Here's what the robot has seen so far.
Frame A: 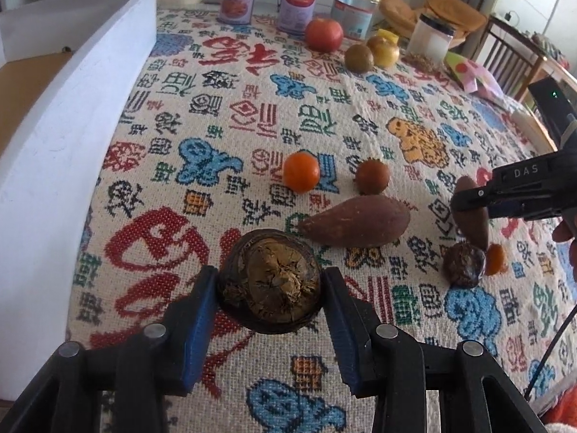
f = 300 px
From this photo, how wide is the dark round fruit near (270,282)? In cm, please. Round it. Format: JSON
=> {"estimate_cm": 4}
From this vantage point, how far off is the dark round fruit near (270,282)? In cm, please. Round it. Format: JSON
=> {"estimate_cm": 9}
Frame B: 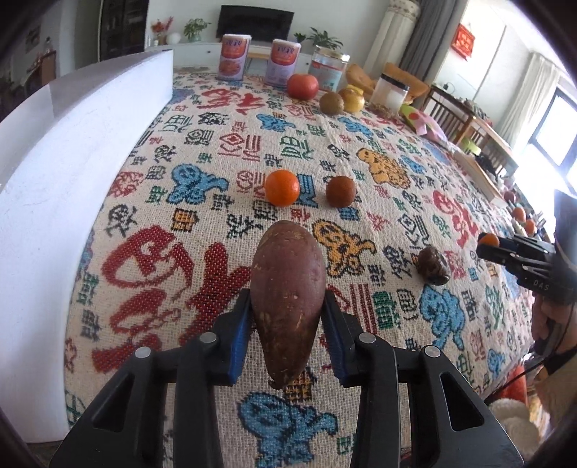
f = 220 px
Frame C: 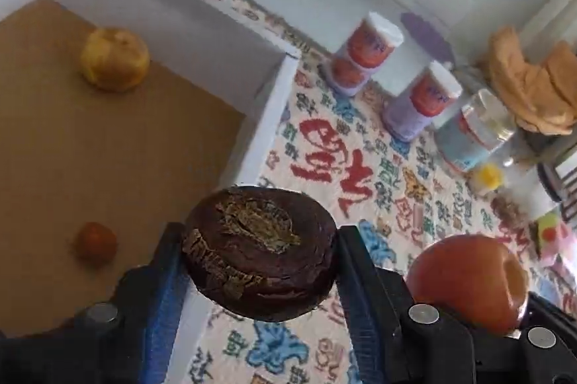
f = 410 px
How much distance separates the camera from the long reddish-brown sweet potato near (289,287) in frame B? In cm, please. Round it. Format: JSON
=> {"estimate_cm": 10}
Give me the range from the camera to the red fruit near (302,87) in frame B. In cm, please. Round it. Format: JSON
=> {"estimate_cm": 37}
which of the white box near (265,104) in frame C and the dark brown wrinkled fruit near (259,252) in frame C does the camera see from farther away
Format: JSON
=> {"estimate": "white box"}
